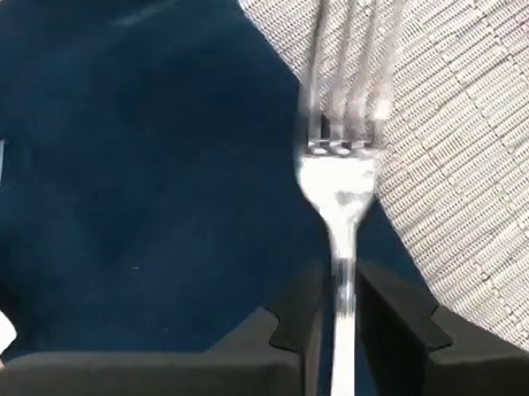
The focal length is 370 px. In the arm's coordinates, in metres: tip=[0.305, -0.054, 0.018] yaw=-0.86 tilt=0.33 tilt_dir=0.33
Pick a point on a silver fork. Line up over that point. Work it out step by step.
Silver fork: pixel (338, 149)
Where the gripper would land: (328, 265)
Error right in the picture ≈ 0.004 m
Error up in the picture ≈ 0.038 m
Picture right, in the arm's axes = (cos(yaw), sin(yaw)) = (cos(-0.86), sin(-0.86)) = (0.652, -0.758)
Picture up, in the arm's axes = (-sin(yaw), cos(yaw)) = (0.758, 0.652)
Move = error right × picture right + error up × picture up = 0.004 × (0.652, -0.758) + 0.038 × (0.758, 0.652) = (0.031, 0.022) m
Target = tip + move = (0.305, -0.054) + (0.031, 0.022) = (0.336, -0.032) m
Length of the move = √(0.031² + 0.022²) = 0.038 m
Already lined up (within 0.02 m)? 0.038 ≥ 0.02, so no
